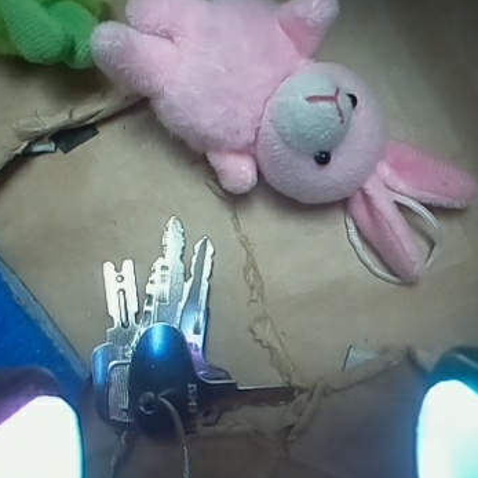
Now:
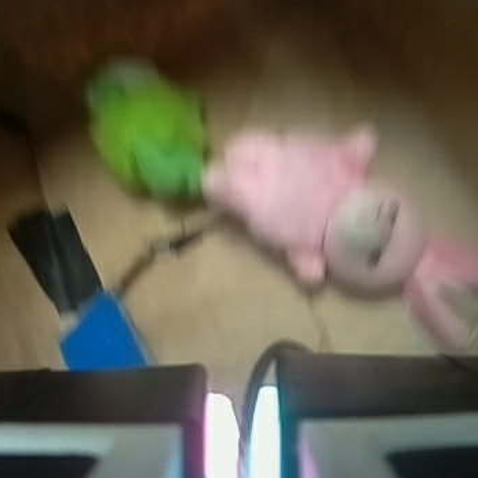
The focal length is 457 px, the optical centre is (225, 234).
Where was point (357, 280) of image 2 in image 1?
[296, 190]
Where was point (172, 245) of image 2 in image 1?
[57, 138]
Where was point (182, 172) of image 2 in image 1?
[67, 36]
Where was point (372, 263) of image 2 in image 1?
[318, 169]
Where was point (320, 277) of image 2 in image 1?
[250, 185]
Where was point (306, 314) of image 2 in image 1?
[229, 231]
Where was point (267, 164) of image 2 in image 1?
[188, 24]
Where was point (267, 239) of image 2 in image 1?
[183, 130]
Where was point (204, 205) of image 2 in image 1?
[99, 84]
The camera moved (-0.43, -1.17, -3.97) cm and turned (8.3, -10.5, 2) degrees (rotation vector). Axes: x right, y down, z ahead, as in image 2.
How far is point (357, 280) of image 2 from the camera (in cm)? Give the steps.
In image 1: (296, 190)
Lens distortion: small
With the camera's turn undone = (296, 190) rotated by (-8.3, 10.5, -2) degrees = (384, 252)
Disparity in y = 252 − 280 = -28 px
Pixels from centre = 252 − 234 = 18 px
Depth = (focal length × move down − pixels from centre × move ahead) / disparity = (457 × (-1.17) − 18 × (-3.97)) / (-28) = (-534.69 − (-71.46)) / (-28) = -463.23 / (-28) = 16.5 cm
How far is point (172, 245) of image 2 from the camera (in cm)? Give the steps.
In image 1: (57, 138)
Lens distortion: small
With the camera's turn undone = (57, 138) rotated by (-8.3, 10.5, -2) degrees = (147, 213)
Disparity in y = 213 − 245 = -32 px
Pixels from centre = 213 − 234 = -21 px
Depth = (focal length × move down − pixels from centre × move ahead) / disparity = (457 × (-1.17) − (-21) × (-3.97)) / (-32) = (-534.69 − 83.37) / (-32) = -618.06 / (-32) = 19.3 cm
